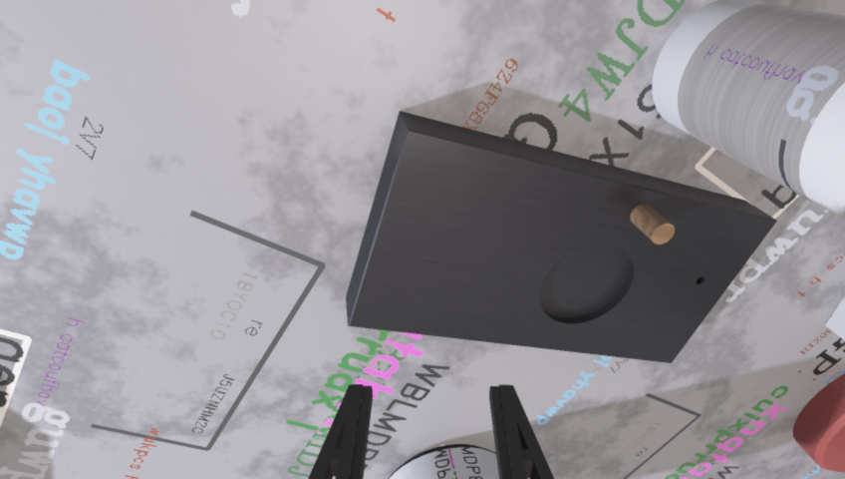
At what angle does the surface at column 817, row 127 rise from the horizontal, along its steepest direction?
89 deg
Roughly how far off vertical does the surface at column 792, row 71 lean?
0 deg
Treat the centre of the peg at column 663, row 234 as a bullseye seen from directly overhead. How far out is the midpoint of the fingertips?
9cm
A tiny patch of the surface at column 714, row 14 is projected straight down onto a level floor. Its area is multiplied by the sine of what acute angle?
0 deg
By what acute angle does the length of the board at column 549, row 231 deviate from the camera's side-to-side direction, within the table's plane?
18 deg
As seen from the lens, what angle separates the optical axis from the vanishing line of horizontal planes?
56 deg
